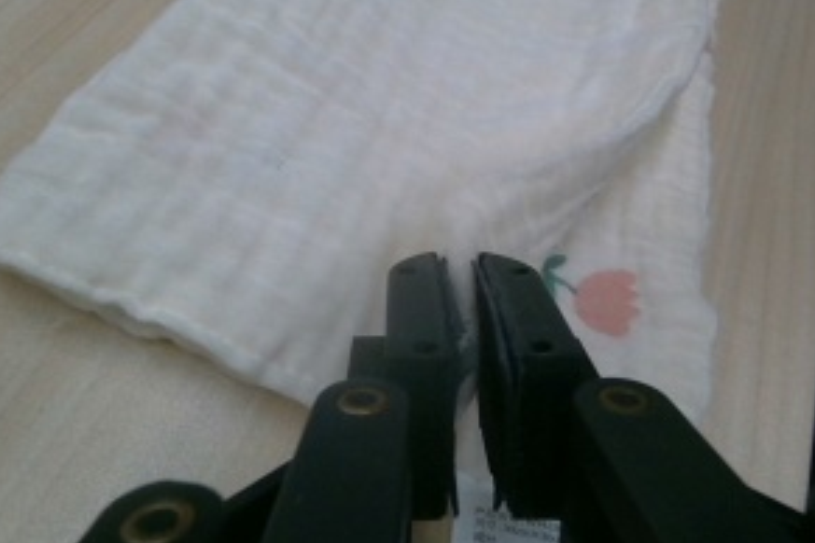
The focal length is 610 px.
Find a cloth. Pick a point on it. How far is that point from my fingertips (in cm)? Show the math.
Where the fingertips would meet: at (452, 306), depth: about 11.4 cm
Cloth: at (393, 93), depth: about 15.3 cm
Ahead = object depth - fingertip depth = 15.3 - 11.4 = 3.9 cm
Right of the fingertips: about -1.1 cm
Down from the fingertips: about -5.1 cm
Straight-line distance = sqrt(ahead^2 + right^2 + down^2) = sqrt(3.9^2 + (-1.1)^2 + (-5.1)^2) = 6.5 cm
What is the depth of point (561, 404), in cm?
7.5
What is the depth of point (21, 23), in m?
0.141
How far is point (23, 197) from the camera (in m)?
0.121
